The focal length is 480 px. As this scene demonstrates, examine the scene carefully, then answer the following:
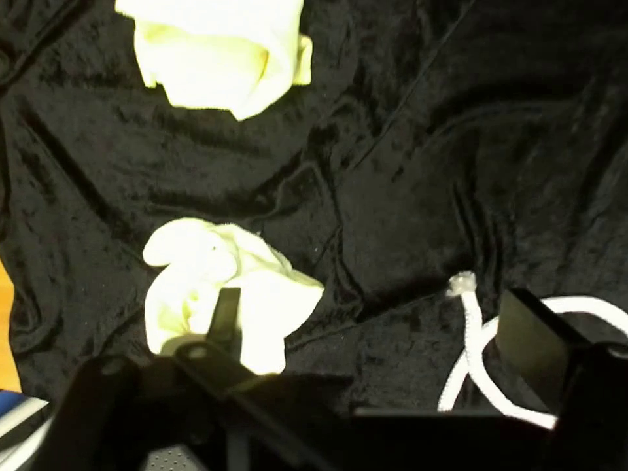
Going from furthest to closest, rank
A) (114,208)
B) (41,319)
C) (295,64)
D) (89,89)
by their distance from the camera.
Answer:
(41,319), (114,208), (89,89), (295,64)

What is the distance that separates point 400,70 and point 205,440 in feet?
1.189

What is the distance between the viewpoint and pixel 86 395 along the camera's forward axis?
95 mm

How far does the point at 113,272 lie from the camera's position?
1.655ft

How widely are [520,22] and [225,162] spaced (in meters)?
0.271

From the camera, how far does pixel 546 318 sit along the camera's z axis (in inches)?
5.47

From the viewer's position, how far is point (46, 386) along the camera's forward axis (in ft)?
1.851

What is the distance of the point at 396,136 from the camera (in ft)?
1.392

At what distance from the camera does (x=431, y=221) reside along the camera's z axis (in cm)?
44.2

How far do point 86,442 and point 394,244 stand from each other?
38.9cm

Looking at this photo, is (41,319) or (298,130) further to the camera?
(41,319)

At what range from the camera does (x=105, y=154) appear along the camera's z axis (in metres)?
0.465

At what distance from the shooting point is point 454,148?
42.1cm

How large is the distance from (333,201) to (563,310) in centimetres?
22.9

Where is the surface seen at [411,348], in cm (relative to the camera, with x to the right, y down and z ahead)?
(9.6, 11.2, 48.3)

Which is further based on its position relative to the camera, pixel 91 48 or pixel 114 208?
pixel 114 208

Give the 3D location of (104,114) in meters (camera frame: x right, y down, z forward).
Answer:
(-0.202, -0.117, 0.453)

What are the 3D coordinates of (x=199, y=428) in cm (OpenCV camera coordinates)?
(-2.8, 4.7, 11.4)

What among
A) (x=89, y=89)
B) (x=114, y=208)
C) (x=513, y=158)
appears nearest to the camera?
(x=513, y=158)

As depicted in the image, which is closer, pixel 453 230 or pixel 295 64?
pixel 295 64

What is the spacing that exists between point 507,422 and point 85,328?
0.530 m

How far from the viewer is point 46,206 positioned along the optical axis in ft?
1.610
